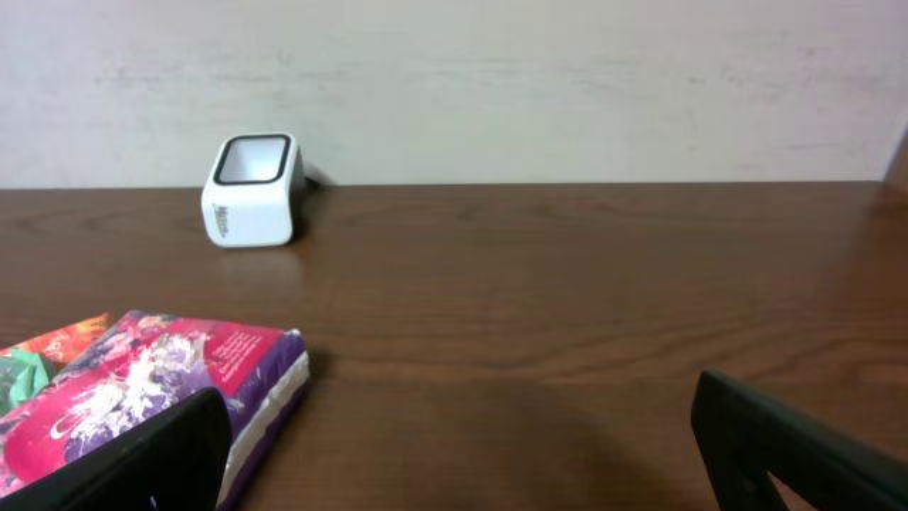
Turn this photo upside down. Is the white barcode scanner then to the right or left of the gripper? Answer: Right.
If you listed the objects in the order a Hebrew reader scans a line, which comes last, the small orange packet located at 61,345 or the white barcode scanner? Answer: The small orange packet.
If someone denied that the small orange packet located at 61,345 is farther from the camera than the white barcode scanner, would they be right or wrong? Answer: Right.
